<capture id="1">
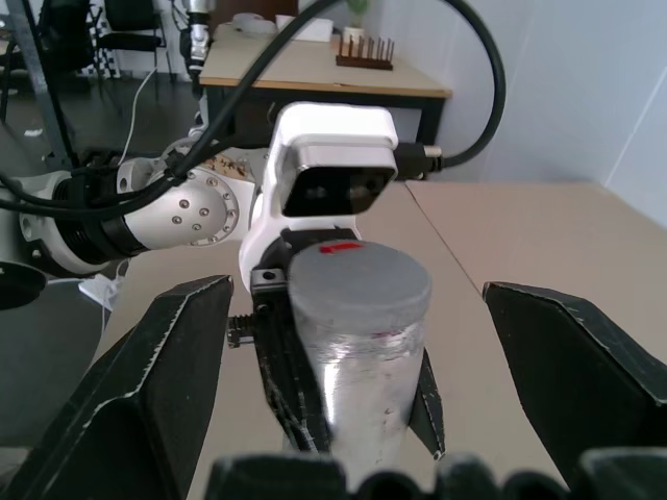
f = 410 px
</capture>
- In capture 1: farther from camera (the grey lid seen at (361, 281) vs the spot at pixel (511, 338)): The grey lid seen at (361, 281)
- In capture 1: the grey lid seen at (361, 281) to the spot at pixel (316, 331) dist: 0.02 m
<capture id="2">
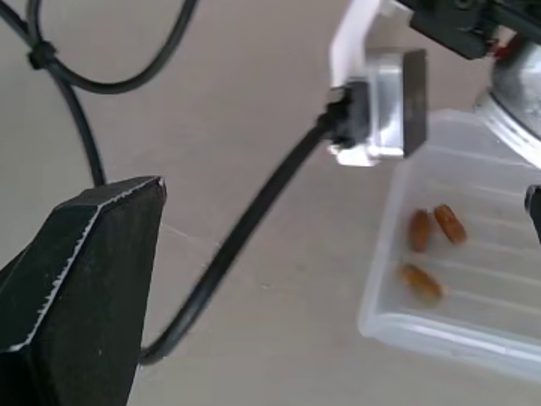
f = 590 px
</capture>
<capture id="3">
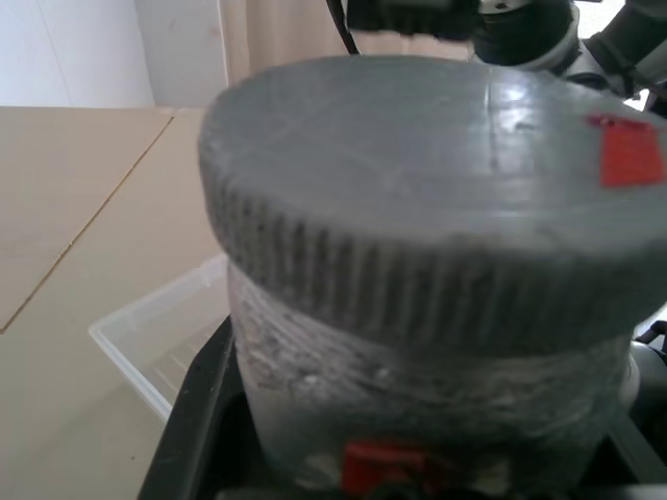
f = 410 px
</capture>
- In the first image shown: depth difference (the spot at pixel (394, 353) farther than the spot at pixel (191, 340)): 0.04 m
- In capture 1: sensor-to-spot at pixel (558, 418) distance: 0.08 m
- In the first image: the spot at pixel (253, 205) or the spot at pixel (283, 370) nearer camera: The spot at pixel (283, 370)
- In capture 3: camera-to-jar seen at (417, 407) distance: 0.05 m
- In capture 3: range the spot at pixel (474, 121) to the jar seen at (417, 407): 0.04 m
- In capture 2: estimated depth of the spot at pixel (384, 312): 0.26 m
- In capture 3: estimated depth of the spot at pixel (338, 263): 0.05 m
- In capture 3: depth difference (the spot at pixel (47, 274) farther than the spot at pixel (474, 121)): 0.26 m
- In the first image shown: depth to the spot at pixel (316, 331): 0.11 m
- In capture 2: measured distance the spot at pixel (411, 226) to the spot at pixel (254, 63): 0.13 m
